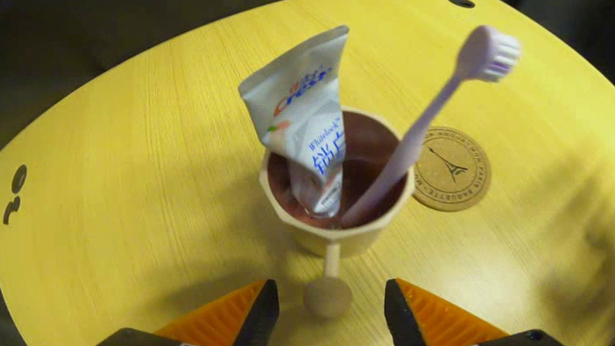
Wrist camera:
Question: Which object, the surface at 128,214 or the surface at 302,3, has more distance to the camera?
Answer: surface at 302,3

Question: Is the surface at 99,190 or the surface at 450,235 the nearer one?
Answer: surface at 450,235

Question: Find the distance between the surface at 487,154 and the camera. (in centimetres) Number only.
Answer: 24.2

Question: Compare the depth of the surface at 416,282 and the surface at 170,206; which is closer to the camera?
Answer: surface at 416,282

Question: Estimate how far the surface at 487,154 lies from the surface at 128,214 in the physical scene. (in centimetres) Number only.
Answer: 37.2

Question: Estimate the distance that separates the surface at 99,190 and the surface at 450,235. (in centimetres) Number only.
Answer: 36.8

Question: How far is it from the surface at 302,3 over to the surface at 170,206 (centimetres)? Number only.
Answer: 40.1

